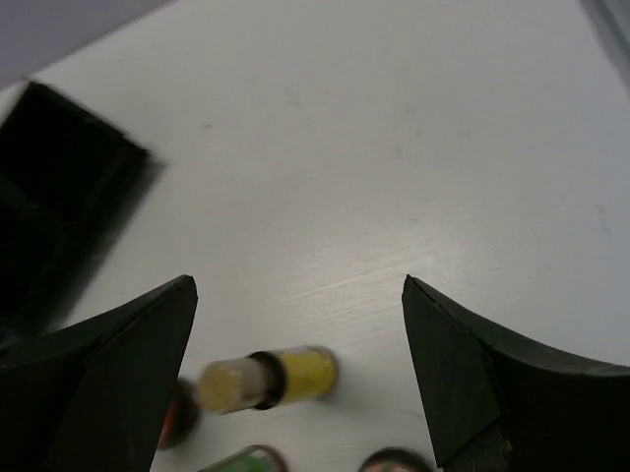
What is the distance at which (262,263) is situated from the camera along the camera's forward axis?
0.376 metres

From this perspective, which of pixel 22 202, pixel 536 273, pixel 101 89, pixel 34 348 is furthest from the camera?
pixel 101 89

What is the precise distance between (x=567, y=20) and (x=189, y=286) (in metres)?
0.392

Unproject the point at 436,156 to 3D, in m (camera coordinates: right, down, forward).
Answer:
(0.108, -0.076, 0.344)

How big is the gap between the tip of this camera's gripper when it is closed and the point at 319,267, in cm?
20.6

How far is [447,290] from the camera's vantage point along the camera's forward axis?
314 millimetres

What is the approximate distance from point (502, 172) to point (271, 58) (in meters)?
0.279

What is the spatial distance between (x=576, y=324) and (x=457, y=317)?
0.240m

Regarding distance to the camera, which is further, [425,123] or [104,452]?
[425,123]

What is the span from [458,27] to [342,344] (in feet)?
1.046

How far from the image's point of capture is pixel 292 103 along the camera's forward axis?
0.409 meters

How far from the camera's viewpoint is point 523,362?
6.8 centimetres

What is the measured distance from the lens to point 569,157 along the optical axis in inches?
12.08

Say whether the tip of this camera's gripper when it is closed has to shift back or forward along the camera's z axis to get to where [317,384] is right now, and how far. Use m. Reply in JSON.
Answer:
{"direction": "forward", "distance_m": 0.142}

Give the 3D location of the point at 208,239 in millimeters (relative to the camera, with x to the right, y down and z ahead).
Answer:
(-112, -3, 404)

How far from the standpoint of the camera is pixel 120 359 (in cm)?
9.1

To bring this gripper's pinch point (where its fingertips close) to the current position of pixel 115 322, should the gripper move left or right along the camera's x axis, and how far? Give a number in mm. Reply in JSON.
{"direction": "left", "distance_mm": 43}

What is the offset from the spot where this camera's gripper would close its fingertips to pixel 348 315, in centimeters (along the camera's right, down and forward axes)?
(3.5, 4.7, 18.6)

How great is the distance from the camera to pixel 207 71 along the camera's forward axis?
1.516ft

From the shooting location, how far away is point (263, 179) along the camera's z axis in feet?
1.307

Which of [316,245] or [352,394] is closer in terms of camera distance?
[352,394]

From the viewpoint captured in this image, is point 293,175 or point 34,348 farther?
point 293,175

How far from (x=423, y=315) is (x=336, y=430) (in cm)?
23.8

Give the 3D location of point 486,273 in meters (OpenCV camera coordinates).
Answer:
(0.137, 0.026, 0.307)

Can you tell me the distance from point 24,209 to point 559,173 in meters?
0.508

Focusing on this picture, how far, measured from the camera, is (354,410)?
0.315 metres

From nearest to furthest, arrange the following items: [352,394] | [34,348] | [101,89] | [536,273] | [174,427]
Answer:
[34,348]
[536,273]
[352,394]
[174,427]
[101,89]
